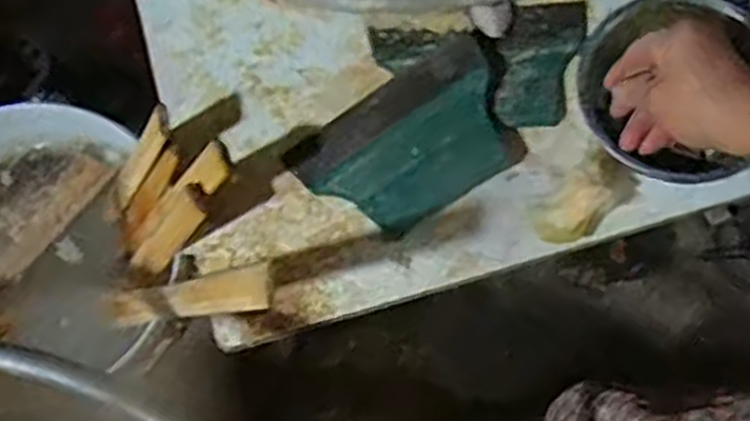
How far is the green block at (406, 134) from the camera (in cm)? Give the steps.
Opposite edges: (311, 192), (500, 62)
True span ~ 20.0 cm
Span in the image = sqrt((500 - 311)**2 + (192 - 62)**2) = 229 px
Focal length ~ 790 px
Depth = focal length * true span / span in the image = 790 * 20.0 / 229 = 69.0 cm
